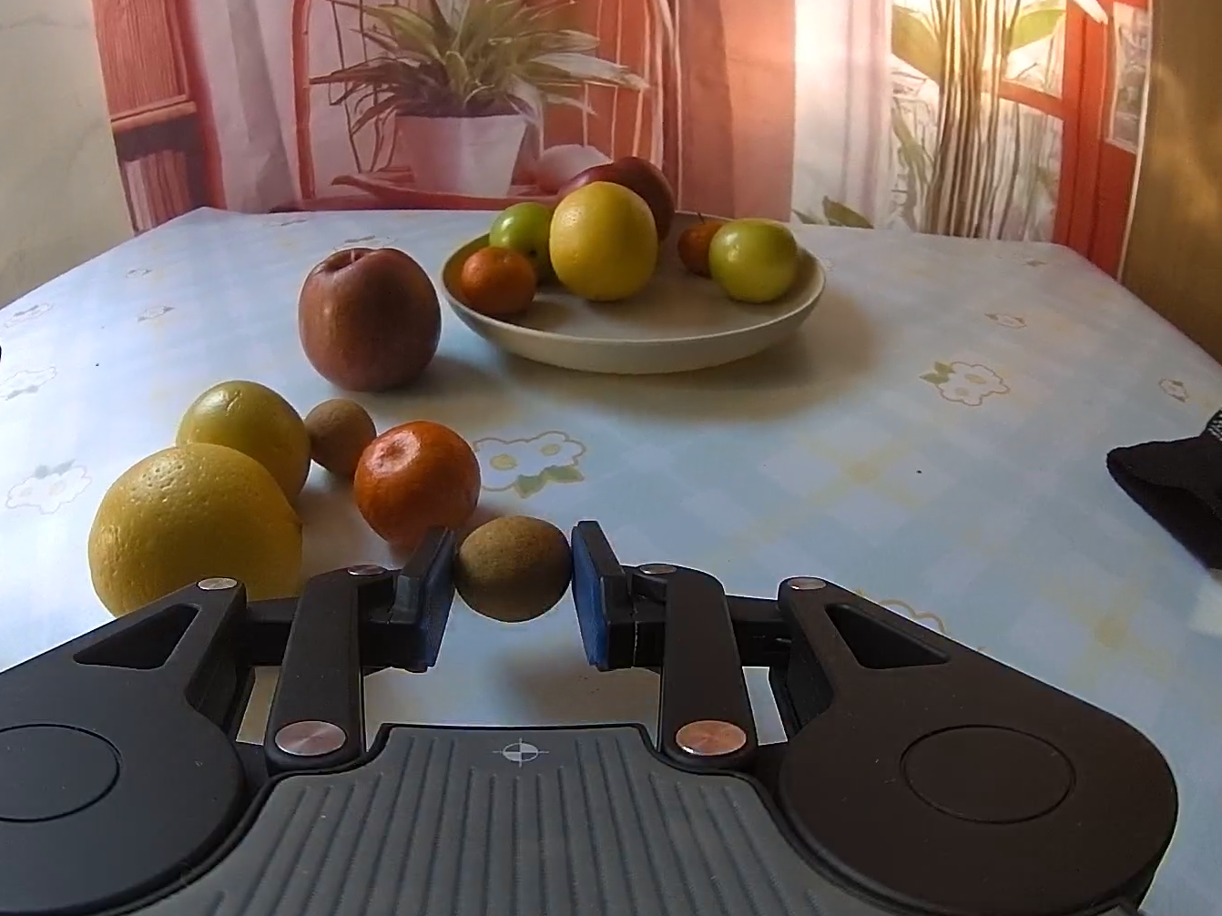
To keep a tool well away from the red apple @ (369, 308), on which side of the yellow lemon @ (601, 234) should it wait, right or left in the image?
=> right
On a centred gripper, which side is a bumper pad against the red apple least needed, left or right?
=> right
